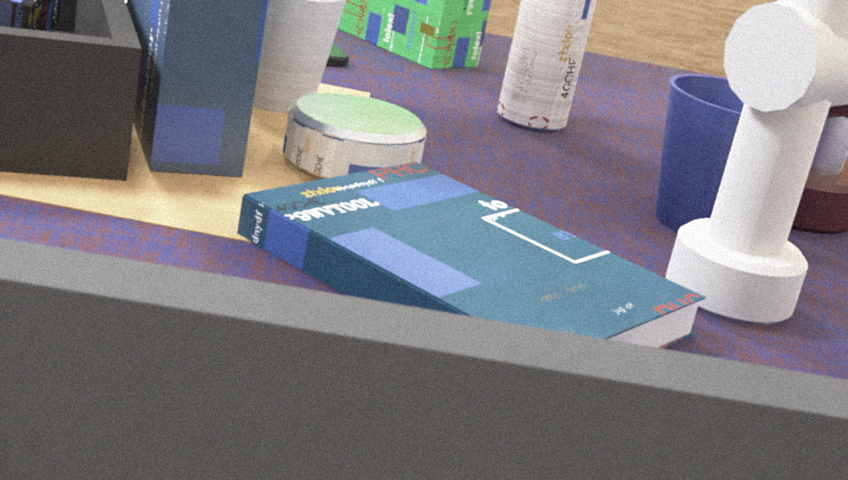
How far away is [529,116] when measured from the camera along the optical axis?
945 mm

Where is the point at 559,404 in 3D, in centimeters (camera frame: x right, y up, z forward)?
(2.9, -3.5, 27.7)

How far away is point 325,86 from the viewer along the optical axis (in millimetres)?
954

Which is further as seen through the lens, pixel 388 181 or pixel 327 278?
pixel 388 181

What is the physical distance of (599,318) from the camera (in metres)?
0.599

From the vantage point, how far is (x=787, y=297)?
2.248 feet

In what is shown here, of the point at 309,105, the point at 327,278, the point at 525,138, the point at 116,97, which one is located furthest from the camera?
the point at 525,138

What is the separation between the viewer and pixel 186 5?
2.271 ft

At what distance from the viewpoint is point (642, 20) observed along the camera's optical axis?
365.4 centimetres

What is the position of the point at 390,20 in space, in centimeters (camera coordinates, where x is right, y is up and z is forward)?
(-2.8, 18.5, 108.9)

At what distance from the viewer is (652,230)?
2.622 feet

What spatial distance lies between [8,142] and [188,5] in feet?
0.392

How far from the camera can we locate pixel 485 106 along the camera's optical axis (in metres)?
0.992

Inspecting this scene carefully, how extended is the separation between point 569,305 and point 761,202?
0.137 meters

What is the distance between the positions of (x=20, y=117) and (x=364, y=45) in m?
0.465

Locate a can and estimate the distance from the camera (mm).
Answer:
[350,135], 748 mm

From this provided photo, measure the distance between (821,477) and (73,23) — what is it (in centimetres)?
77.4

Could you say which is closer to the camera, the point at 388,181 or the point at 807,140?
the point at 807,140
